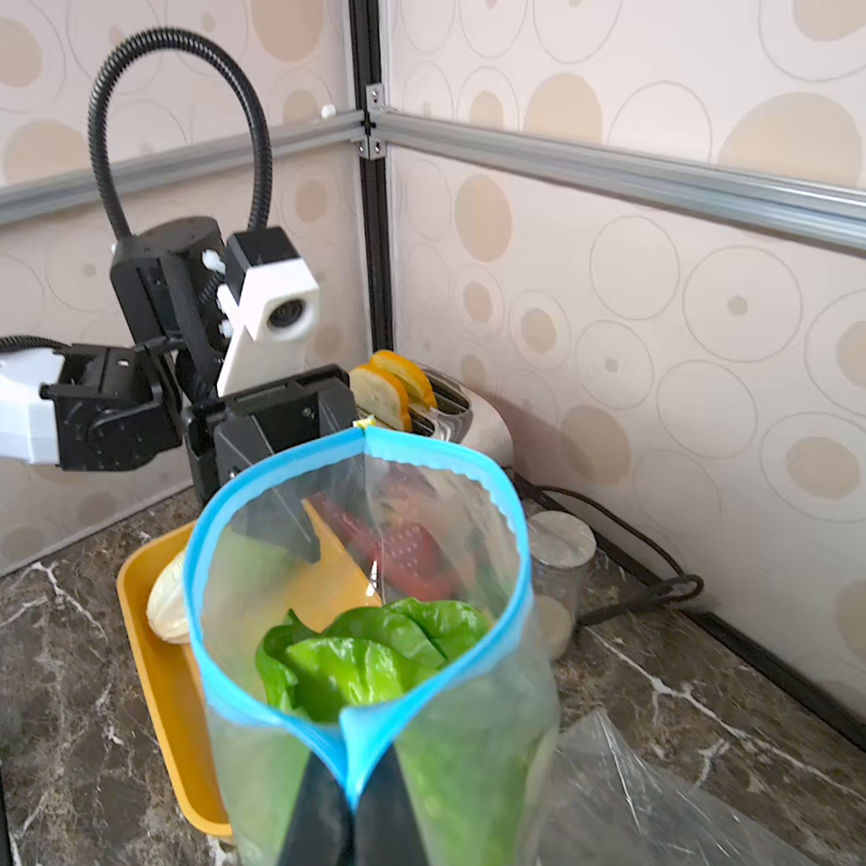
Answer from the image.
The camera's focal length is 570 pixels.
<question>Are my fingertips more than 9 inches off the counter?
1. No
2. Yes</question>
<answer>2</answer>
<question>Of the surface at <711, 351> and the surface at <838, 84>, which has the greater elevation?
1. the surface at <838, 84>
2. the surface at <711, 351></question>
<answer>1</answer>
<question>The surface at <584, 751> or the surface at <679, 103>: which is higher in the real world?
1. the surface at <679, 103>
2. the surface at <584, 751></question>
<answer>1</answer>
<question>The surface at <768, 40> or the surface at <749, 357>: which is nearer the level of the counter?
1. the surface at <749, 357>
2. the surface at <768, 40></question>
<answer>1</answer>
